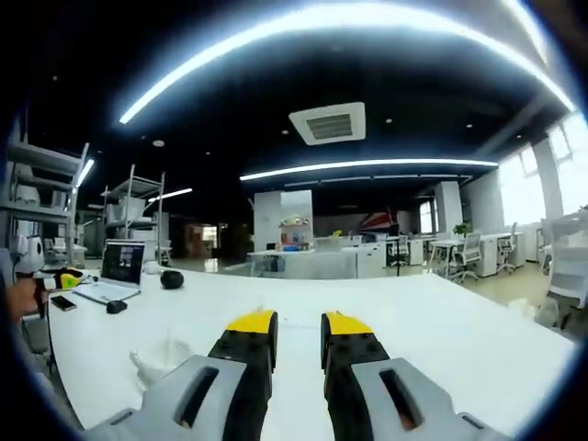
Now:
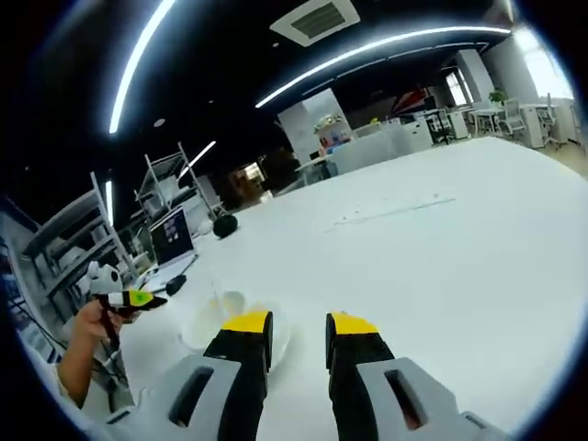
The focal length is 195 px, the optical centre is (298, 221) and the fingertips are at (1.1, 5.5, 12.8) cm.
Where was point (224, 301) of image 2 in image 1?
[173, 349]
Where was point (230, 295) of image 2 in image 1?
[179, 345]
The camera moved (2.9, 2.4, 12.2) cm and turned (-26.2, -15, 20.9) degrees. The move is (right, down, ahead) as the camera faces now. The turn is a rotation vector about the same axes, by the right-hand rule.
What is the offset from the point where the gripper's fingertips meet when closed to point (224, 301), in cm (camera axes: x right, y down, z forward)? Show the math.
Match in image 1: (173, 349)
Lens distortion: too large to triangulate
Depth ≈ 22.7 cm
Right of the camera ≈ -9.7 cm
Down from the camera ≈ 10.6 cm
From the fingertips = (right, down, depth) − fingertips = (-9.7, 10.6, 22.7) − (1.1, 5.5, 12.8) = (-10.8, 5.1, 9.9) cm
Between the fingers? no
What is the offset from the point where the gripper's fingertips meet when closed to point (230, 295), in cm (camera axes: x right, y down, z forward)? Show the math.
Match in image 1: (179, 345)
Lens distortion: too large to triangulate
Depth ≈ 22.9 cm
Right of the camera ≈ -8.9 cm
Down from the camera ≈ 9.6 cm
From the fingertips = (right, down, depth) − fingertips = (-8.9, 9.6, 22.9) − (1.1, 5.5, 12.8) = (-10.0, 4.1, 10.1) cm
Between the fingers? no
